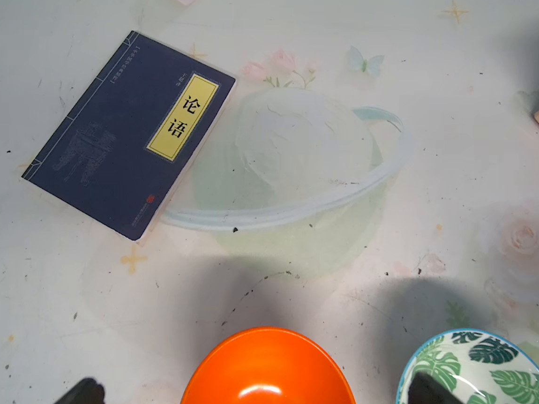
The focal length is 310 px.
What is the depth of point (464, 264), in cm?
30.1
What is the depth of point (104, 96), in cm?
31.7
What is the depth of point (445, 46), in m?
0.375
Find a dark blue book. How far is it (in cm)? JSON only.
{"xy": [131, 133], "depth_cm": 30.6}
